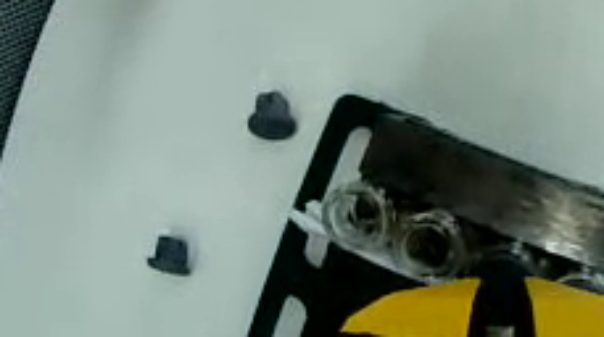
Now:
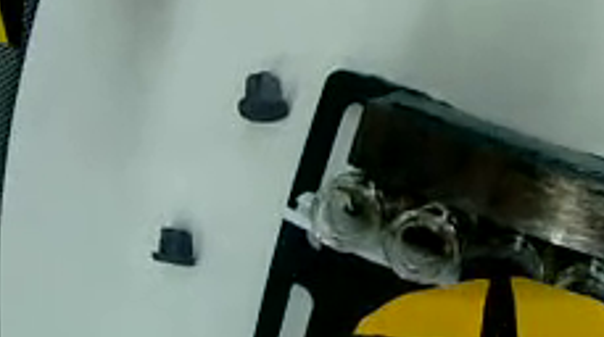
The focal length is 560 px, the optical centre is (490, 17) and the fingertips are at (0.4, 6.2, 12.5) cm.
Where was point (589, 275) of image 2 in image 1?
[584, 281]
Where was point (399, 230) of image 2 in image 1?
[407, 232]
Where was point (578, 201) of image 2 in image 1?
[571, 212]
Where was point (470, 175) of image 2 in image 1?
[472, 185]
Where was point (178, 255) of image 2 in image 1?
[172, 263]
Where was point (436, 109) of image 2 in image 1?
[439, 129]
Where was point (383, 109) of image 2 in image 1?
[397, 123]
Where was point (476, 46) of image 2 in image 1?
[471, 73]
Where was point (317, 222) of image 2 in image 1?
[326, 223]
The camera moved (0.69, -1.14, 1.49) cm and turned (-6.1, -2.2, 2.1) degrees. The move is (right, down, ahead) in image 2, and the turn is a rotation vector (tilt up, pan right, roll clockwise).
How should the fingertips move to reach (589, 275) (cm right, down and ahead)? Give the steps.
In image 1: (584, 281)
Lens distortion: significant, but it mostly cancels in the depth
Without the rotation = (584, 281) rotated by (6.1, 2.2, -2.1) degrees = (610, 209)
Shift in y = 209 - 275 = -66 px
Pixels from centre = 209 - 17 = 192 px
Depth = (focal length * move down - pixels from centre * move ahead) / shift = (560 * (-1.14) - 192 * 1.49) / (-66) = (-638.4 - 286.08) / (-66) = -924.48 / (-66) = 14.0 cm
Right of the camera: about 2.7 cm
Down from the camera: about 7.0 cm
From the fingertips = (right, down, depth) - fingertips = (2.7, 7.0, 14.0) - (0.4, 6.2, 12.5) = (2.3, 0.8, 1.5) cm
Between the fingers? maybe
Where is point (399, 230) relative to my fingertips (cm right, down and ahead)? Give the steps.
In image 1: (407, 232)
Lens distortion: significant, but it mostly cancels in the depth
Without the rotation = (407, 232) rotated by (6.1, 2.2, -2.1) degrees = (438, 168)
Shift in y = 168 - 230 = -62 px
Pixels from centre = 168 - 17 = 151 px
Depth = (focal length * move down - pixels from centre * move ahead) / shift = (560 * (-1.14) - 151 * 1.49) / (-62) = (-638.4 - 224.99) / (-62) = -863.39 / (-62) = 13.9 cm
Right of the camera: about -2.4 cm
Down from the camera: about 5.6 cm
From the fingertips = (right, down, depth) - fingertips = (-2.4, 5.6, 13.9) - (0.4, 6.2, 12.5) = (-2.8, -0.6, 1.4) cm
Between the fingers? maybe
